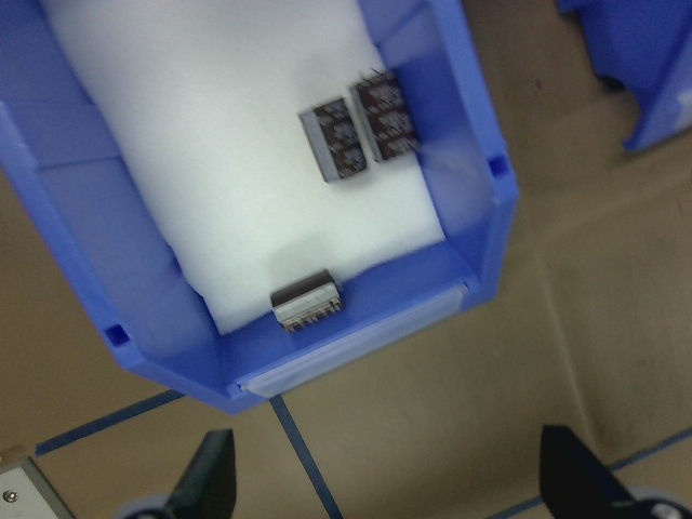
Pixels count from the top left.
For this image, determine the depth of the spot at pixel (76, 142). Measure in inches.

10.1 in

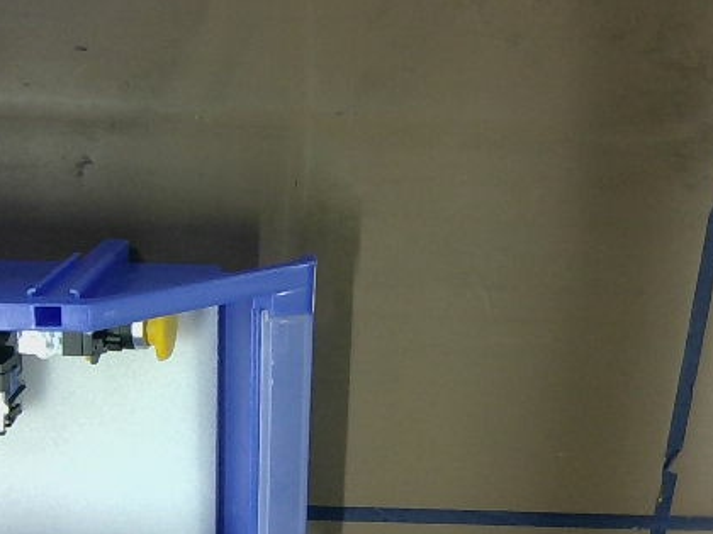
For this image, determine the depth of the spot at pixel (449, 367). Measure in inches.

18.3 in

